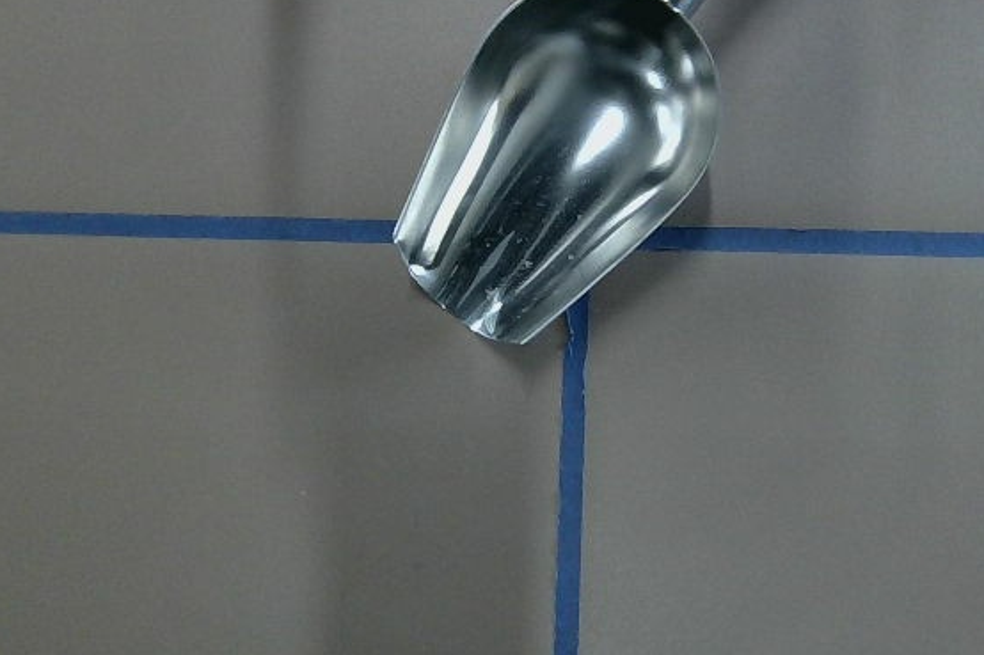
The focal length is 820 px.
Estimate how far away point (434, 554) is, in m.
0.34
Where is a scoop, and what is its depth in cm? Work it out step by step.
Position in the image: (576, 135)
Edges: (507, 13), (717, 117)
Size in the image = sqrt((717 - 507)^2 + (117 - 13)^2) = 234 px
True size: about 8.8 cm
Depth = focal length * true size / size in the image = 820 * 8.8 / 234 = 30.8 cm
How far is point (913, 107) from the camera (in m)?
0.34
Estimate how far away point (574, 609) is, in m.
0.33
